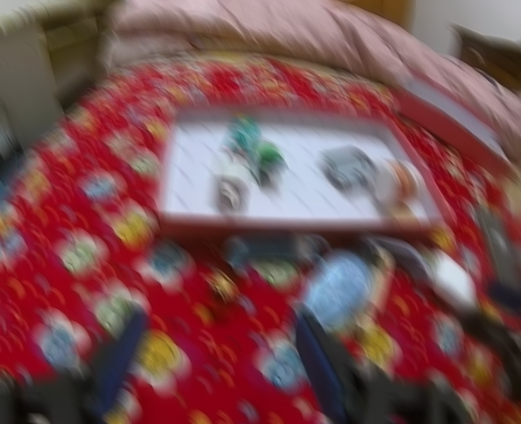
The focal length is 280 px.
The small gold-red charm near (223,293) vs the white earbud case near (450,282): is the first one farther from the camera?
no

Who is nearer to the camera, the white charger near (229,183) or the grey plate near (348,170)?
white charger

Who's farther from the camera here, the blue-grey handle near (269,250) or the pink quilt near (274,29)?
pink quilt

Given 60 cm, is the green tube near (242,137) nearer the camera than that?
yes

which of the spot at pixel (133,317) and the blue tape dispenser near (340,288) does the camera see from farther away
blue tape dispenser near (340,288)

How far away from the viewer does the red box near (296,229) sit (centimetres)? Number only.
20

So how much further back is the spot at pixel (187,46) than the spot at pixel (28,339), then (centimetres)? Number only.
53

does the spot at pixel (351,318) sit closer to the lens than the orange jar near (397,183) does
yes

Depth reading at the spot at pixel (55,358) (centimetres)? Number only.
13

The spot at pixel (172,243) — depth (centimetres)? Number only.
21

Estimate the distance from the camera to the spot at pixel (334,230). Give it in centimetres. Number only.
21

